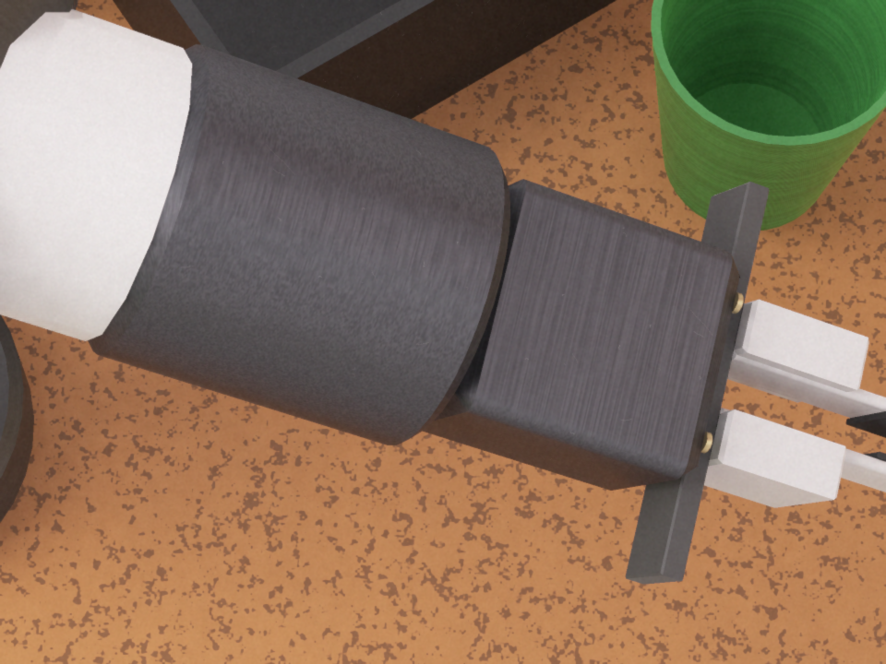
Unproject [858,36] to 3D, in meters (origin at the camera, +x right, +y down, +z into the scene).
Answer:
(0.136, -0.096, 0.864)

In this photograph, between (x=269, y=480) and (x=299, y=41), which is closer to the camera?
(x=269, y=480)

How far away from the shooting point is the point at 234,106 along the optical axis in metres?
0.562

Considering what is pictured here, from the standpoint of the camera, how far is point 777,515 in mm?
862

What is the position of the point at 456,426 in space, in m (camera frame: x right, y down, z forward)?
(0.003, 0.022, 0.605)

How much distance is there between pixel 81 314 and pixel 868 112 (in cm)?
33.3

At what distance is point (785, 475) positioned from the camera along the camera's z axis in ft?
2.028

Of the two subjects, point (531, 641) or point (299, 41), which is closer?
point (531, 641)

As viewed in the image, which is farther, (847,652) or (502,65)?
(502,65)

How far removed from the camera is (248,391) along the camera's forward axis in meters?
0.582

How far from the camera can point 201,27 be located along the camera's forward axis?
0.842 m

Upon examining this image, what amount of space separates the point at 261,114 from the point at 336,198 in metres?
0.024

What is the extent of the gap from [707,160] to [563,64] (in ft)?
0.314

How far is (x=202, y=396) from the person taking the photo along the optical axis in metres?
0.875

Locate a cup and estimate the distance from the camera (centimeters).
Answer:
(766, 92), 91.7 centimeters

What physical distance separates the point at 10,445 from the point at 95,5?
0.179 meters

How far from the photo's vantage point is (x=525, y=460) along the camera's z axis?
62.6cm

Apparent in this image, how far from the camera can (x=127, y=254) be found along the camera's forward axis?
554mm
